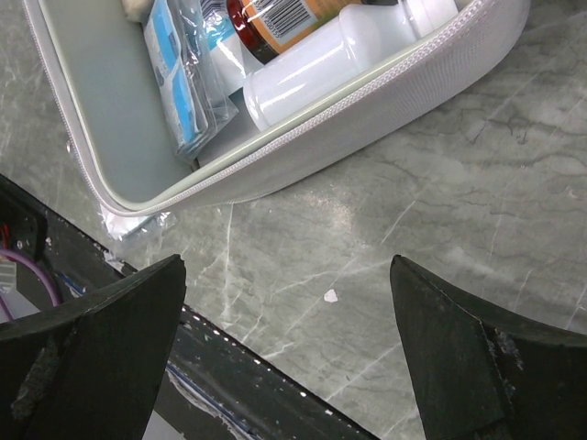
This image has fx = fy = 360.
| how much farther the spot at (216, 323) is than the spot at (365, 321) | 2.5 inches |
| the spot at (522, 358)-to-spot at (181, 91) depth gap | 6.3 inches |
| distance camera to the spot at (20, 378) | 2.5 inches |
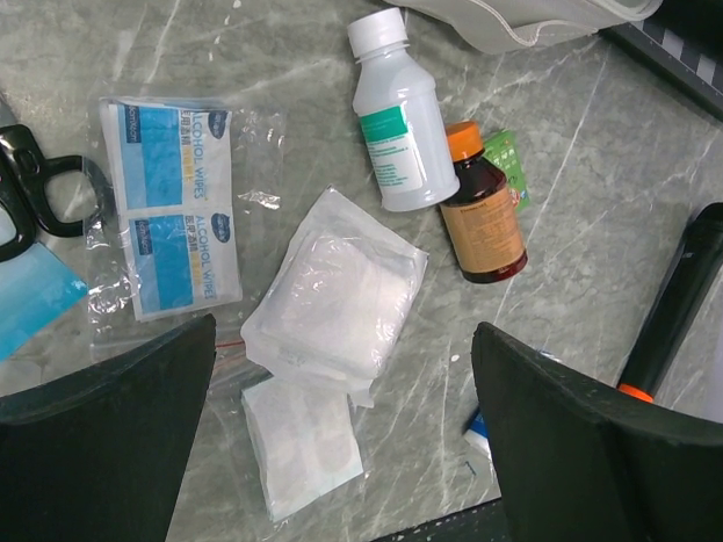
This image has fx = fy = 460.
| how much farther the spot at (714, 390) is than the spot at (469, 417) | 11.4 inches |
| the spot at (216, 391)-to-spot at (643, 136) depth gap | 7.7 inches |
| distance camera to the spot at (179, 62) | 8.2 inches |
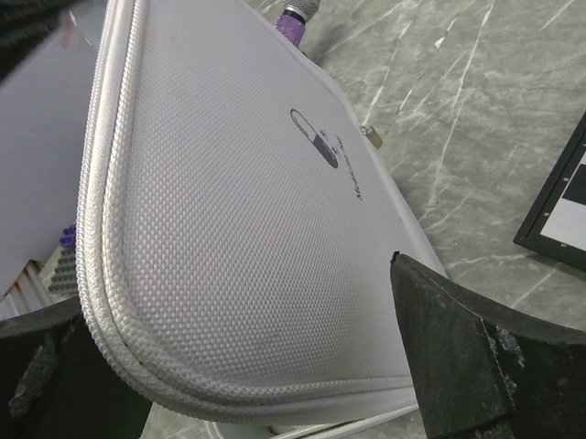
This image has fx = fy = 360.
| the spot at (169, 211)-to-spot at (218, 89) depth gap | 2.1 inches |
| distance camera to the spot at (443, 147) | 15.4 inches |
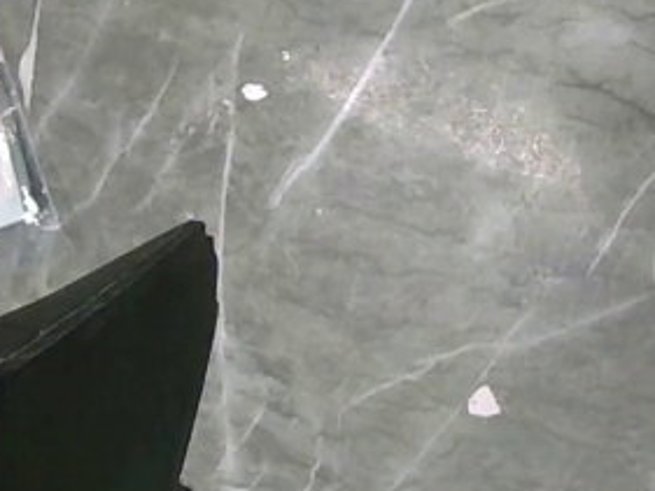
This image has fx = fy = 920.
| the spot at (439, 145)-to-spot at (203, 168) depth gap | 1.7 inches |
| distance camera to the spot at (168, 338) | 5.2 inches |
